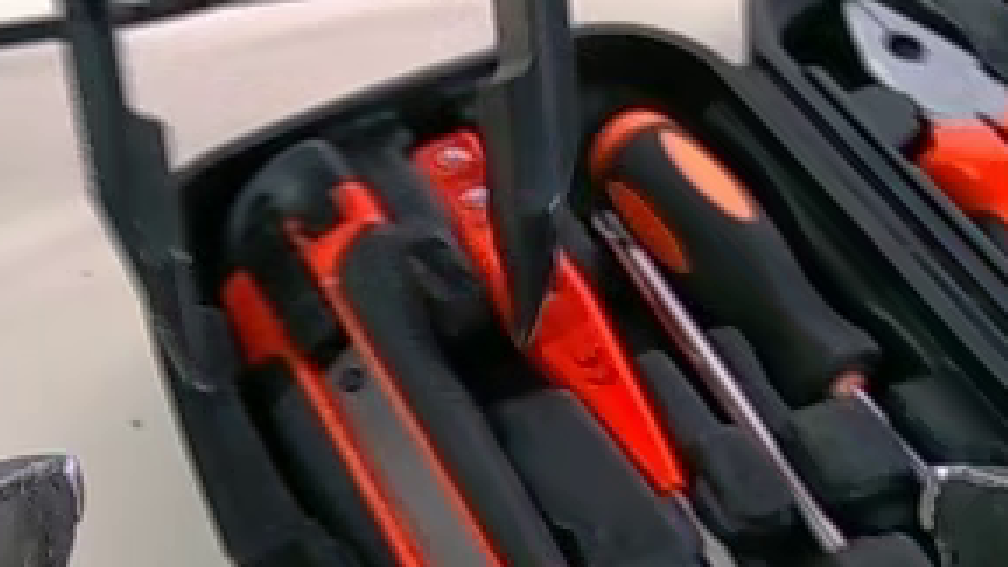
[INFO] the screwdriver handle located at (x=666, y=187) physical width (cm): 2.2
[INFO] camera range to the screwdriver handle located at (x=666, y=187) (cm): 29.4
